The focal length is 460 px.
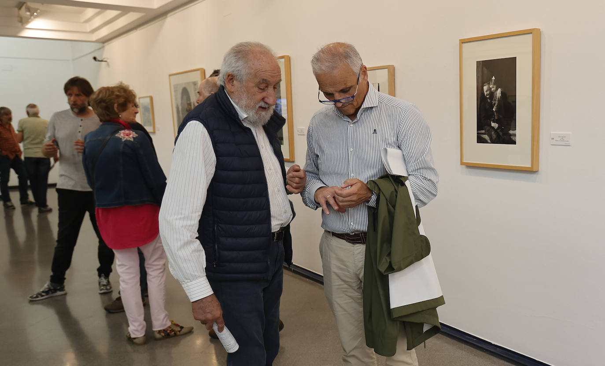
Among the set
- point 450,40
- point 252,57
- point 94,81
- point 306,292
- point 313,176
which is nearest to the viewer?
point 252,57

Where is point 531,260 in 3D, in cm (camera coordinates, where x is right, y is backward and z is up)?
(139, -279, -47)

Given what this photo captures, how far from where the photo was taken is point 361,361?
7.43ft

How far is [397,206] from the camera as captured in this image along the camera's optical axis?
6.30ft

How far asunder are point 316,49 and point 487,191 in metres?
2.05

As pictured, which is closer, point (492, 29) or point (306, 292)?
point (492, 29)

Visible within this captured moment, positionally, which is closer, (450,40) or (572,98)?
(572,98)

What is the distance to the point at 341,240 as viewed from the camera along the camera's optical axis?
86.2 inches

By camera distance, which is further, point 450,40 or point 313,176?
point 450,40

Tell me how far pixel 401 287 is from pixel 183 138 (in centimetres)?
109

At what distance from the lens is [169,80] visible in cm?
705

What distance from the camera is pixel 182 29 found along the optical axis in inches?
256

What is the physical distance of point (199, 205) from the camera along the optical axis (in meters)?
1.80

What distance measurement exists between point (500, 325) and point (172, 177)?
238 centimetres

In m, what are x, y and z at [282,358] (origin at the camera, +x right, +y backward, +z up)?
(-0.14, -3.20, -1.22)

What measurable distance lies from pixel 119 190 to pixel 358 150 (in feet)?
6.40

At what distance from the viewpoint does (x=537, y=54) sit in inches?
101

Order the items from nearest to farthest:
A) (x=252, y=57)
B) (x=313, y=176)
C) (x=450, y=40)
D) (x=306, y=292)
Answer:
(x=252, y=57), (x=313, y=176), (x=450, y=40), (x=306, y=292)

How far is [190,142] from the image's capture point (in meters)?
1.80

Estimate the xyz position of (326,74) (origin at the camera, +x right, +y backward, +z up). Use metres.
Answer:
(0.11, -2.00, 0.47)

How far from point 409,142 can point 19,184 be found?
393 inches

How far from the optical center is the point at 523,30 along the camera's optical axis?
261cm

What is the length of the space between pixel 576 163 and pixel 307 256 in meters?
2.83
